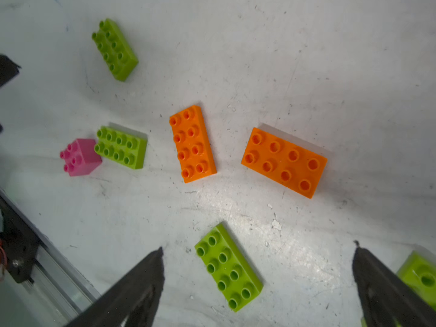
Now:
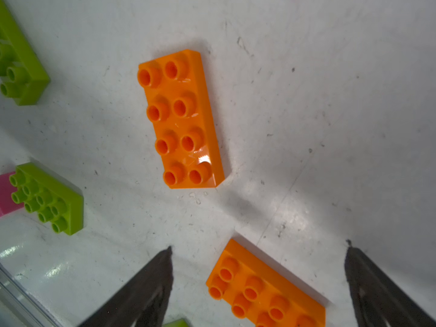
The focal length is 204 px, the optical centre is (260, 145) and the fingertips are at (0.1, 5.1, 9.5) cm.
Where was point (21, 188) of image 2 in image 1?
[102, 141]
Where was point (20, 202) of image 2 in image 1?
[100, 151]
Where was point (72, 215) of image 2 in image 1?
[139, 151]
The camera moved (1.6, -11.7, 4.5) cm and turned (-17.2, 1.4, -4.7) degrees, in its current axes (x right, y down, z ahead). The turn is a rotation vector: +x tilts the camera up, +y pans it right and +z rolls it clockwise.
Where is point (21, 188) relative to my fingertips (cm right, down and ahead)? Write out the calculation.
In image 1: (102, 141)
Lens distortion: small
Without the rotation = (102, 141) rotated by (17.2, -1.4, 4.7) degrees = (87, 62)
Disparity in y = 62 - 188 = -126 px
Pixels from centre = 62 - 145 = -83 px
Depth = (focal length · move down - pixels from centre · move ahead) / disparity = (204 · (-11.7) - (-83) · 4.5) / (-126) = (-2386.8 - (-373.5)) / (-126) = -2013.3 / (-126) = 16.0 cm
Right of the camera ≈ -18.9 cm
Down from the camera ≈ 3.2 cm
Offset = (right, down, depth) - fingertips = (-18.9, 3.2, 16.0) - (0.1, 5.1, 9.5) = (-19.0, -1.9, 6.5) cm
Between the fingers? no
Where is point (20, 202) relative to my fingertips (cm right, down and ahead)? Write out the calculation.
In image 1: (100, 151)
Lens distortion: small
Without the rotation = (100, 151) rotated by (17.2, -1.4, 4.7) degrees = (86, 73)
Disparity in y = 73 - 202 = -129 px
Pixels from centre = 73 - 145 = -72 px
Depth = (focal length · move down - pixels from centre · move ahead) / disparity = (204 · (-11.7) - (-72) · 4.5) / (-129) = (-2386.8 - (-324)) / (-129) = -2062.8 / (-129) = 16.0 cm
Right of the camera ≈ -18.9 cm
Down from the camera ≈ 4.1 cm
Offset = (right, down, depth) - fingertips = (-18.9, 4.1, 16.0) - (0.1, 5.1, 9.5) = (-19.0, -1.0, 6.5) cm
Between the fingers? no
